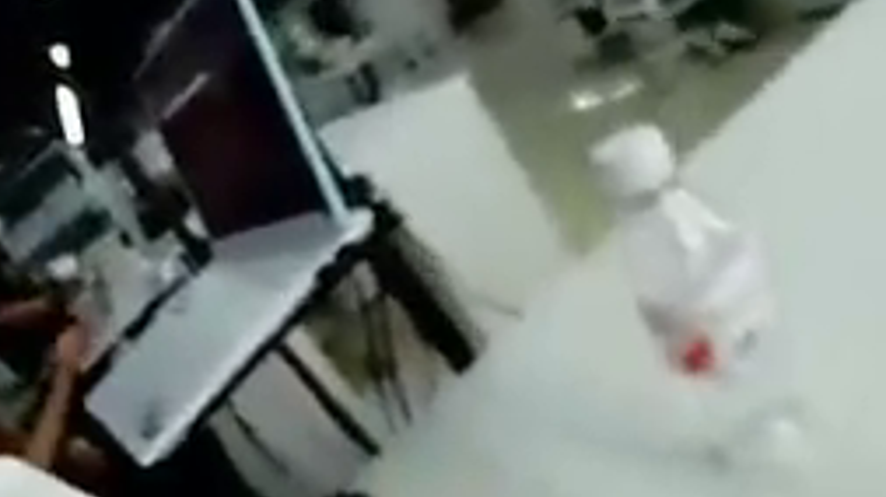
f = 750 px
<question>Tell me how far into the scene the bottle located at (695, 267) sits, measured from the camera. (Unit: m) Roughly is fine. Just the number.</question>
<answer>0.31</answer>
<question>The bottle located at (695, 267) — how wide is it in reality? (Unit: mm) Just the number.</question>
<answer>60</answer>
